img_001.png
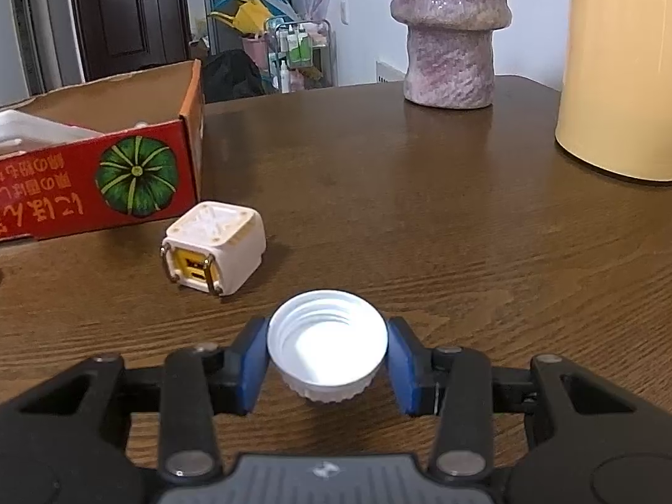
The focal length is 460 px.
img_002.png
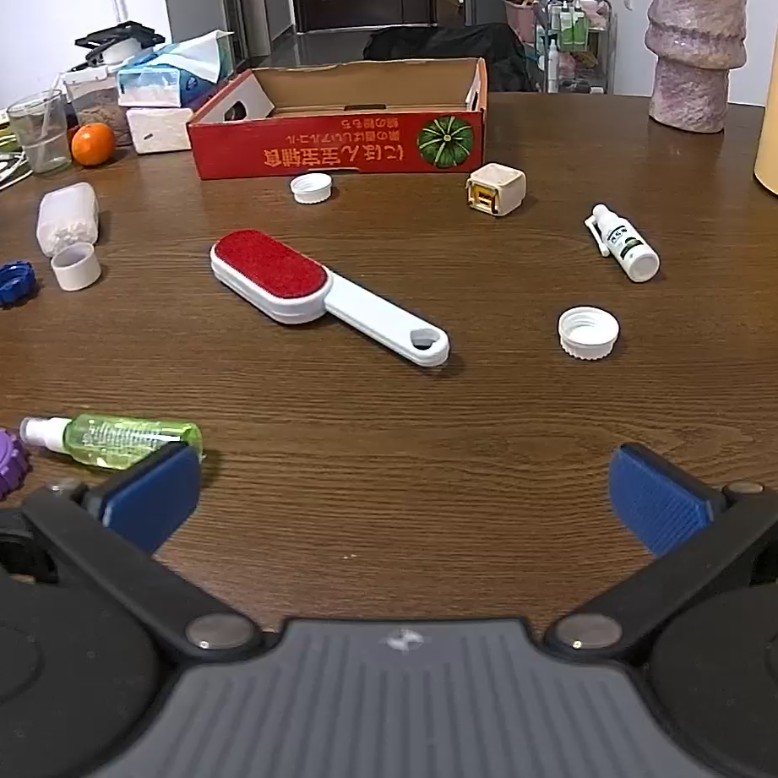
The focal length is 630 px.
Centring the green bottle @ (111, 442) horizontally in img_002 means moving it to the right.
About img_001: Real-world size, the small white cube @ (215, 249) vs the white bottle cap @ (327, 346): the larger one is the small white cube.
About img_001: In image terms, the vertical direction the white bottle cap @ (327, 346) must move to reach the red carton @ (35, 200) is up.
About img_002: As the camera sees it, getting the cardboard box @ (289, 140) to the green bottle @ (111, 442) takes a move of 4.8 cm to the left, 25.4 cm down and 31.8 cm back.
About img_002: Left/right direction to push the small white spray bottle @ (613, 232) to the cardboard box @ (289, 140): left.
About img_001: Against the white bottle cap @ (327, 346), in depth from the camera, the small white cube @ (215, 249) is farther.
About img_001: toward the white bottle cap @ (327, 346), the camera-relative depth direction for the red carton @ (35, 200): closer
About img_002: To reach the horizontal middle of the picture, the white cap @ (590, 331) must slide left.
